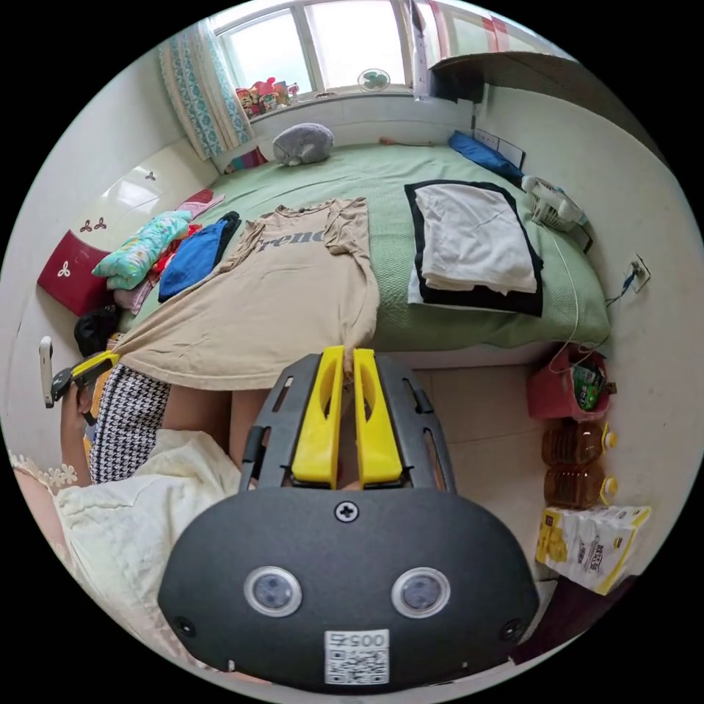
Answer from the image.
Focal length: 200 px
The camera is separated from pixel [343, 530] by 4.0 cm.
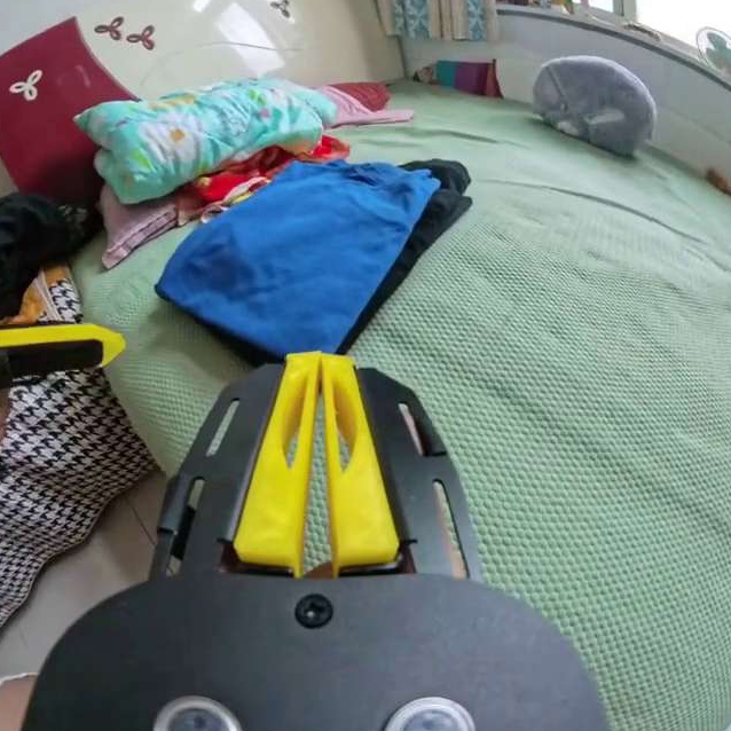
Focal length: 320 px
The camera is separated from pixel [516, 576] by 16.3 cm.
